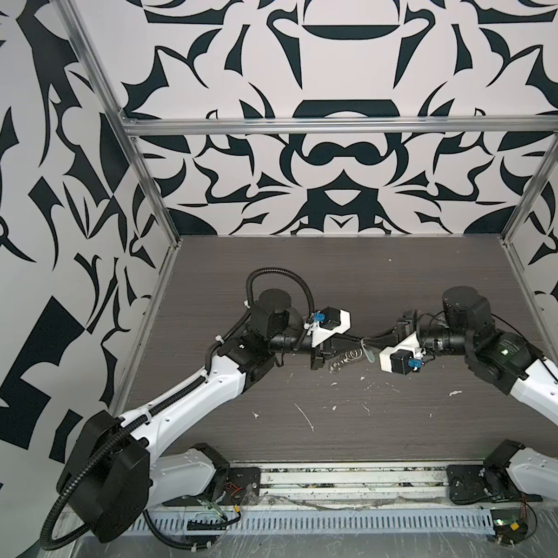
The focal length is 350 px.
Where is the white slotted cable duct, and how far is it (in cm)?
(318, 521), 71.7 cm
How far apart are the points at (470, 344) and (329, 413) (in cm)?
42.4
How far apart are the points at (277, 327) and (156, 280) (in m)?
0.74
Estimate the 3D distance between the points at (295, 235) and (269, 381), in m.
0.56
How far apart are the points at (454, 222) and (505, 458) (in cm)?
78.9
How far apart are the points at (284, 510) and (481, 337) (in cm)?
53.8
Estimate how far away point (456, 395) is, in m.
0.89
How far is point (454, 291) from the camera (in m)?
0.57
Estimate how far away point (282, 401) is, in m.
0.88
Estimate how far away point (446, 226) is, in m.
1.26
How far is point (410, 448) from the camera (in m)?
0.81
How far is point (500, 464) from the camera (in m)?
0.65
